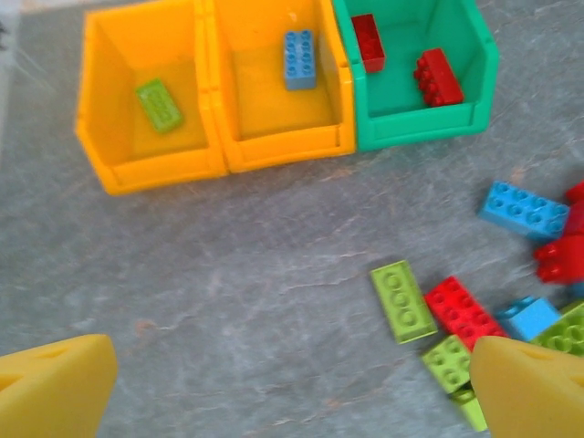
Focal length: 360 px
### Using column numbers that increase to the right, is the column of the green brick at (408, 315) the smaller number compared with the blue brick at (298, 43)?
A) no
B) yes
A)

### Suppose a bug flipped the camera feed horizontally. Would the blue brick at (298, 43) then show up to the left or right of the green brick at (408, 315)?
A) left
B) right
B)

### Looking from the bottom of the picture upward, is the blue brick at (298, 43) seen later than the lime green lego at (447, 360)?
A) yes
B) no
A)

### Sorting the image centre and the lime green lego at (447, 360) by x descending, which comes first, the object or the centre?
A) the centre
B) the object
B)

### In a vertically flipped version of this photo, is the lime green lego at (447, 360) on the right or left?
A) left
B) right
B)

